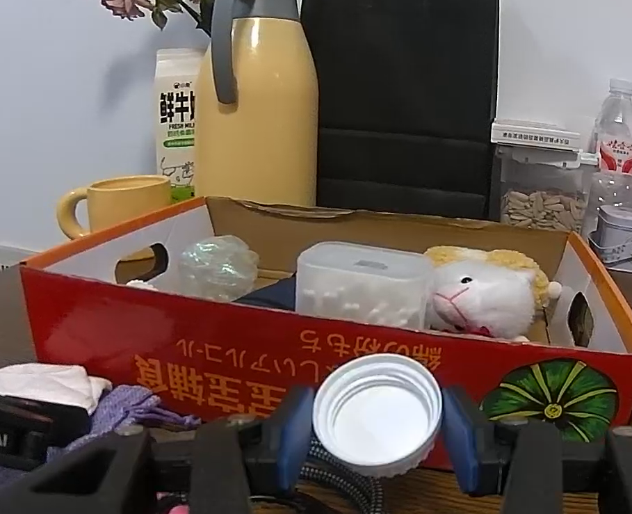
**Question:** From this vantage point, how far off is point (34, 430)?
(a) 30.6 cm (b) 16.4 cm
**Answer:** (b)

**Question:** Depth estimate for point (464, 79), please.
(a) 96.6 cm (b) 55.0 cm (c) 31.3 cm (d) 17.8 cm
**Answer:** (b)

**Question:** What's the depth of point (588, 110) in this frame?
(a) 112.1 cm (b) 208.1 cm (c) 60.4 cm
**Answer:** (c)

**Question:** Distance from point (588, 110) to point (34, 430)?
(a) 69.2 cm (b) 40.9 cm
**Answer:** (a)

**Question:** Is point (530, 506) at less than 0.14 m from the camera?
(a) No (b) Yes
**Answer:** (b)

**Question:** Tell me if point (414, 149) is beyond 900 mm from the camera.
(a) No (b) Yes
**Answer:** (a)

